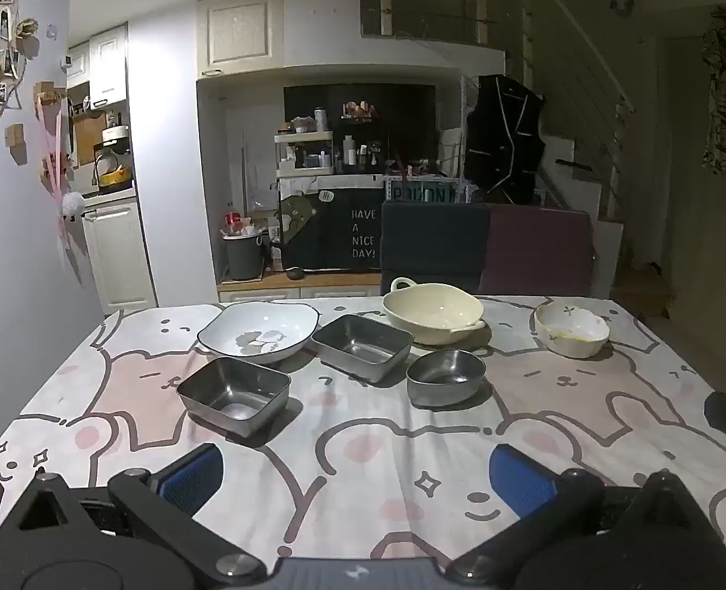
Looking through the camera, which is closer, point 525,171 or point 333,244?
point 525,171

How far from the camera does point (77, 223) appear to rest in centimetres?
106.0

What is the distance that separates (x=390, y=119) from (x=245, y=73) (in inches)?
37.09

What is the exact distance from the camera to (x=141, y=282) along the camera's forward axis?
232.7 centimetres

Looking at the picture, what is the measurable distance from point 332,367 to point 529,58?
87.18 inches

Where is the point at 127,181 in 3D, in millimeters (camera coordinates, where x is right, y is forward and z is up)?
(-1423, 2125, 747)

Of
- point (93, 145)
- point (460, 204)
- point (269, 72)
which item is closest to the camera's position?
point (460, 204)

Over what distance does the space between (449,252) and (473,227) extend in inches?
4.89

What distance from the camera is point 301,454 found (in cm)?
44.0

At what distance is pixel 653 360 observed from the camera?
0.612 meters

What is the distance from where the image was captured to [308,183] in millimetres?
2245

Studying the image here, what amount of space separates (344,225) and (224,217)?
766mm

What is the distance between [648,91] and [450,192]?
1940mm

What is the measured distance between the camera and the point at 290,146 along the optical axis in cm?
224.8

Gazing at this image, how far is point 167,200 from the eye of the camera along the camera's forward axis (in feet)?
6.958

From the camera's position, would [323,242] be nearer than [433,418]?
No

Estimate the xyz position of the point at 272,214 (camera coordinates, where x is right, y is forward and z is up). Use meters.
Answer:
(-0.562, 2.492, 0.517)

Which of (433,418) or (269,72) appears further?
(269,72)

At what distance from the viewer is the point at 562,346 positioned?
0.626 meters

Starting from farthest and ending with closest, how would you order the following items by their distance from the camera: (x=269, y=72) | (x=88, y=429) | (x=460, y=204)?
(x=269, y=72) > (x=460, y=204) > (x=88, y=429)

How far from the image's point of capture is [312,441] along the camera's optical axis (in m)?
0.461

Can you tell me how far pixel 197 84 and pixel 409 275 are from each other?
1.606 metres

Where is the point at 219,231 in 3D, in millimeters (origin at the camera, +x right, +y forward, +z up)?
(-865, 2354, 402)
